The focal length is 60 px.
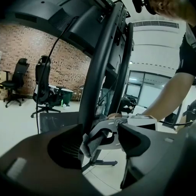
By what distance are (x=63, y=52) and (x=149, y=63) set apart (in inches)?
163.19

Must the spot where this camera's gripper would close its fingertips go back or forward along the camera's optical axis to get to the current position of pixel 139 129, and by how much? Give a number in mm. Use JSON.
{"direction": "back", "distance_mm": 58}

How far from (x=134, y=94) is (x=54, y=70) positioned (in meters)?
4.309

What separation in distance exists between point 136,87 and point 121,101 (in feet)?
6.947

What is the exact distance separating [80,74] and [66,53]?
43.30 inches

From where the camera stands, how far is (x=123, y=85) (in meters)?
0.299

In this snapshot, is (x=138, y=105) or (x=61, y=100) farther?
(x=138, y=105)

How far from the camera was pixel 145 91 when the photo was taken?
2.859 metres

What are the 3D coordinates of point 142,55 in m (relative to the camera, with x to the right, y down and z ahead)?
(2.067, -2.004, 1.923)

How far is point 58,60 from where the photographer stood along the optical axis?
5.708ft

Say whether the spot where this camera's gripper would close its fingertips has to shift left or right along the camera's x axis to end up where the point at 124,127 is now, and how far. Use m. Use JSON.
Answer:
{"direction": "right", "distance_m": 0.022}

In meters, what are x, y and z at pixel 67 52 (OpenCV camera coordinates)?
(-1.247, -1.826, 1.862)

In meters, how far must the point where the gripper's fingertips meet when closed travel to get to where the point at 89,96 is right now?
0.091

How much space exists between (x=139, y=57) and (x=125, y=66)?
127.79 inches

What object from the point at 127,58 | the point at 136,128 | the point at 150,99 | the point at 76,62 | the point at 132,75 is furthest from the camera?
the point at 132,75

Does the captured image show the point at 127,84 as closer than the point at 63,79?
No

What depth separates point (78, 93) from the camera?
9.259ft

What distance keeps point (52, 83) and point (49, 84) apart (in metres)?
0.103

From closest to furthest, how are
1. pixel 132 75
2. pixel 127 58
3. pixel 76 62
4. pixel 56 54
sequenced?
pixel 127 58, pixel 56 54, pixel 76 62, pixel 132 75

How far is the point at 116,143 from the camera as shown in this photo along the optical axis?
0.468 feet

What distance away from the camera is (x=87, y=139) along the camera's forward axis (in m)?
0.142

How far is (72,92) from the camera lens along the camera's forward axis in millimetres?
2148

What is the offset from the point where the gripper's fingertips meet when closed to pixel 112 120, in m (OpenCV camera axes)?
(0.027, 0.013, 0.044)

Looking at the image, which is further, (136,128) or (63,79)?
(63,79)

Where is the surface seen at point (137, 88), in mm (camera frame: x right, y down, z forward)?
(2449, -608, 3153)

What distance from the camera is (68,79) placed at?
2.265m

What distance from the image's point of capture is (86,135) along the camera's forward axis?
149mm
